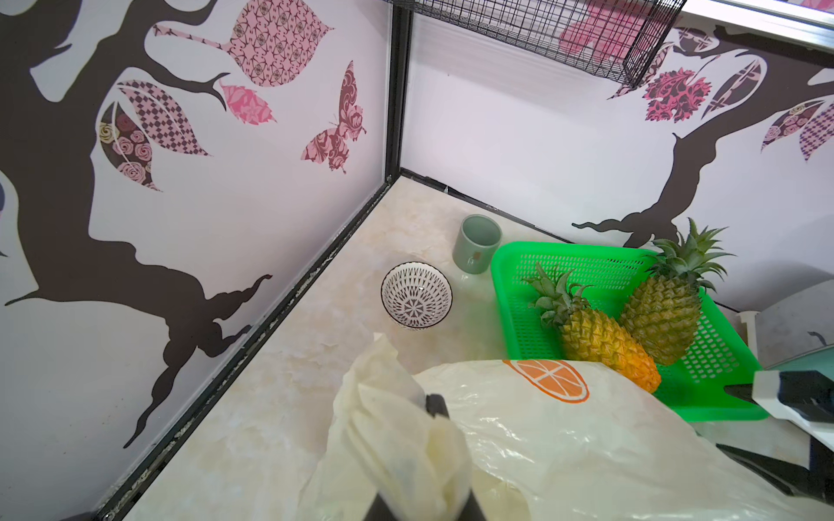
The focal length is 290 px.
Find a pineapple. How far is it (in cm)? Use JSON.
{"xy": [595, 339], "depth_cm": 38.7}
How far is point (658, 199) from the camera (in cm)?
58.1
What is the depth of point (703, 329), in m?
0.47
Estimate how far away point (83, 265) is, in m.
0.25
